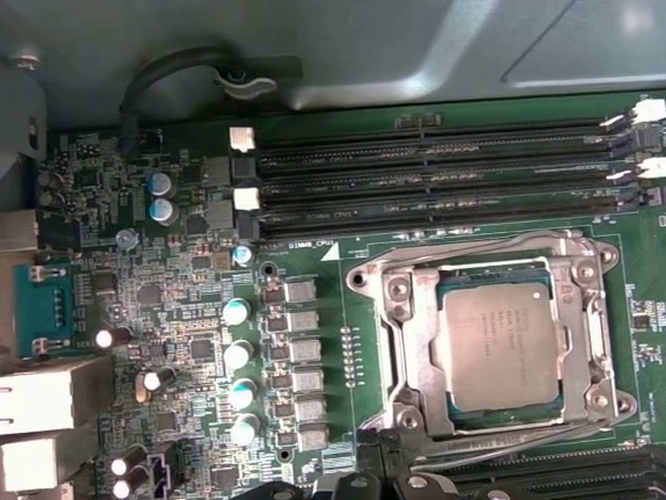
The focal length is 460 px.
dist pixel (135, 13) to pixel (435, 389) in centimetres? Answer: 14.2 cm.
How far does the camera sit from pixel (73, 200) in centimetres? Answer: 16.6 cm.
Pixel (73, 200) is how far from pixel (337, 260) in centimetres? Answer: 9.8 cm.
